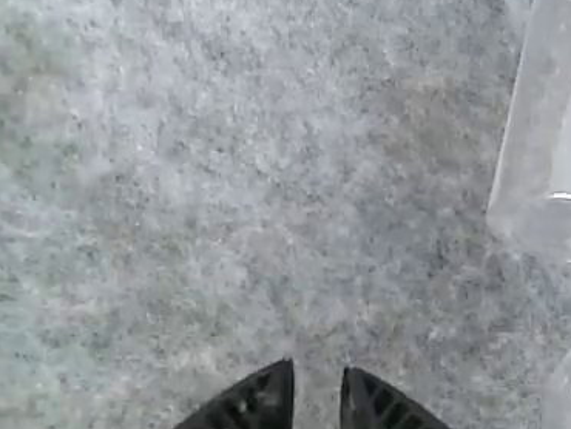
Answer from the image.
The segment joining the surface at (x=460, y=118) and the surface at (x=303, y=293) has a length of 6 centimetres.
The z-distance from the camera to the surface at (x=369, y=111) is 16 centimetres.
In terms of distance to the camera, between the surface at (x=551, y=101) and the surface at (x=152, y=360) the larger belongs to the surface at (x=551, y=101).
The distance of the surface at (x=152, y=360) from the surface at (x=551, y=101) is about 11 centimetres.
The estimated distance from the surface at (x=369, y=111) to the surface at (x=380, y=318) is 5 centimetres.
The estimated depth of the surface at (x=88, y=320) from the camera is 14 centimetres.
Measured from the camera, the surface at (x=303, y=293) is 15 centimetres away.
The estimated depth of the surface at (x=460, y=118) from the camera is 17 centimetres.
